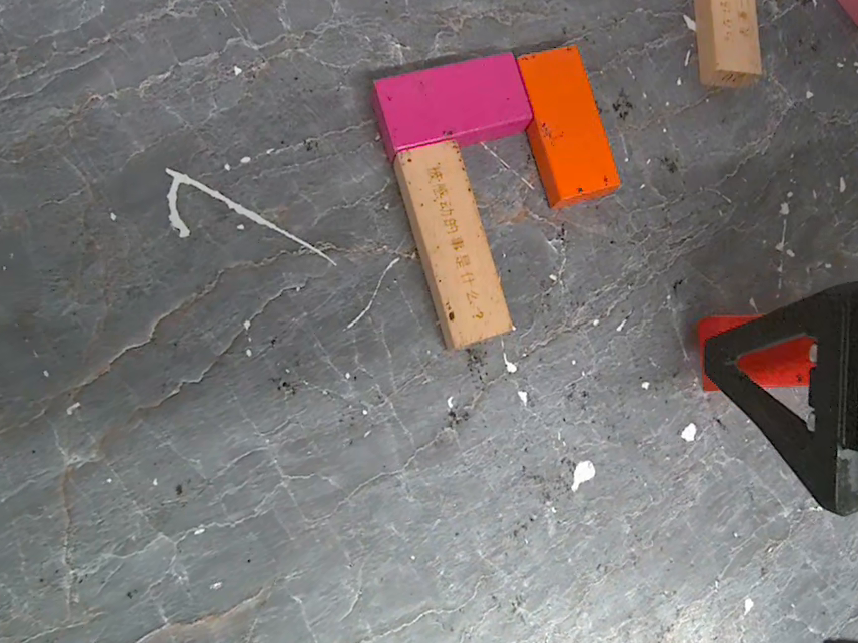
In reality, the orange block at pixel (564,135) is 3.3 cm wide.
Measured along its longest side, the orange block at pixel (564,135) is about 6.2 cm.
In this image, the depth of the tan wooden block at pixel (444,210) is roughly 26.2 cm.
